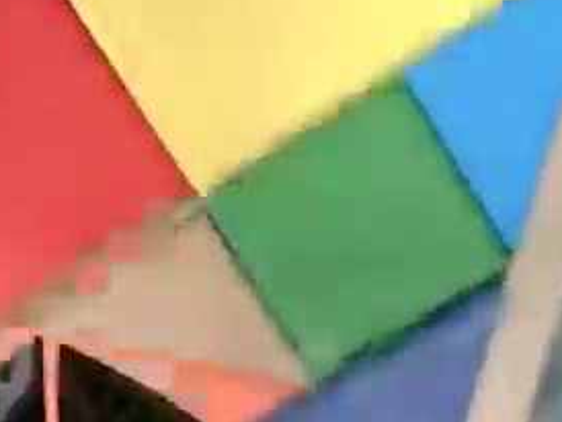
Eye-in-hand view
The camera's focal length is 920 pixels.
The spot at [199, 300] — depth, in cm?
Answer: The estimated depth of the spot at [199, 300] from the camera is 14.8 centimetres.
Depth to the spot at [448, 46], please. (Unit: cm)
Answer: In camera coordinates, the spot at [448, 46] has a depth of 14.6 centimetres.
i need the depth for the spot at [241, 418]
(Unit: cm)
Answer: The camera sees the spot at [241, 418] at a depth of 15.2 centimetres.
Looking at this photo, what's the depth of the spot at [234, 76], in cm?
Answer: The depth of the spot at [234, 76] is 14.3 centimetres.
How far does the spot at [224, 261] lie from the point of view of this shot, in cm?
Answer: The spot at [224, 261] appears at a camera distance of 14.8 centimetres.
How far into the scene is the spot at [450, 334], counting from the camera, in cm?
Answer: The distance between the lens and the spot at [450, 334] is 15.3 centimetres.
